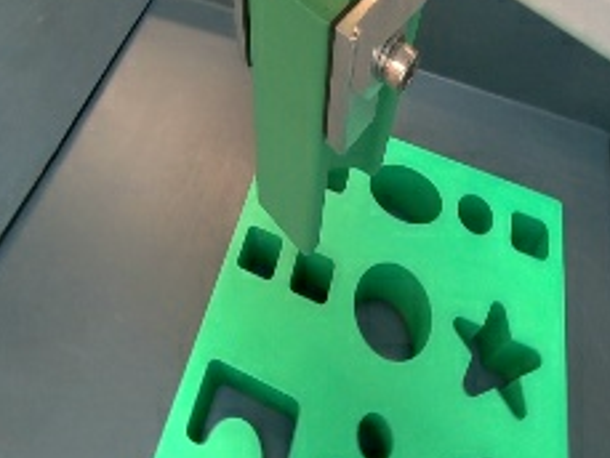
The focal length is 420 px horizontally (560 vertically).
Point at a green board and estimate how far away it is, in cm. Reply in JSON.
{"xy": [366, 411], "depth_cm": 25.3}
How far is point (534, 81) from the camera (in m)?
0.409
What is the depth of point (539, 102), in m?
0.420
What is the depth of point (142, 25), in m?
0.472
